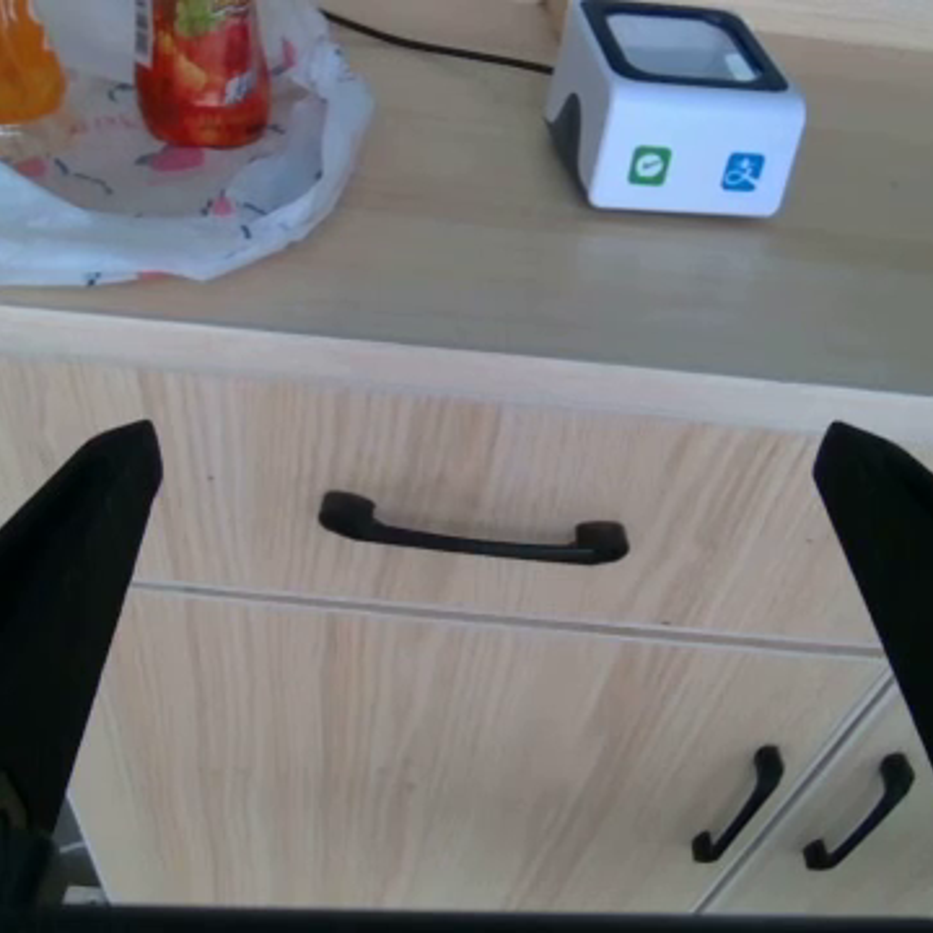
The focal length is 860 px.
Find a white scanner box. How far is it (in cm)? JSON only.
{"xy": [677, 112], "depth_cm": 37.4}
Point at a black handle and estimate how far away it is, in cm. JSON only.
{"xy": [597, 548], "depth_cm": 35.6}
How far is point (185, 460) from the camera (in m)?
0.346
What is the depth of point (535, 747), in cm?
47.9
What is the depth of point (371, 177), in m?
0.404
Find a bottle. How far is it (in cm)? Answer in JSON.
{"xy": [206, 79], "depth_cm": 38.8}
